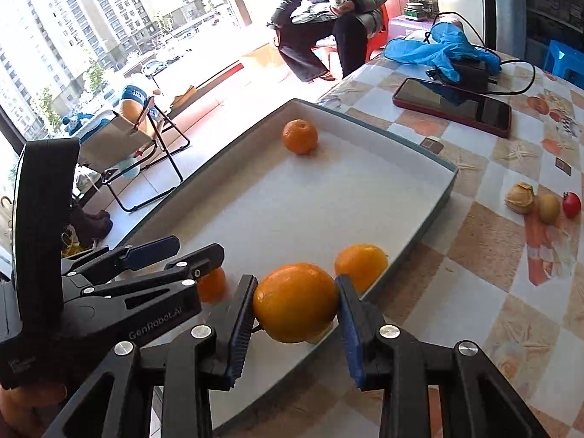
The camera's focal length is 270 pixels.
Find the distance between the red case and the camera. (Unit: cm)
30.1 centimeters
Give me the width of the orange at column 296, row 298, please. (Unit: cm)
3.5 centimeters
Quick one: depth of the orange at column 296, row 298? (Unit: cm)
9.6 centimeters
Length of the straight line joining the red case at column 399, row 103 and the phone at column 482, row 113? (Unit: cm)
11.1 centimeters
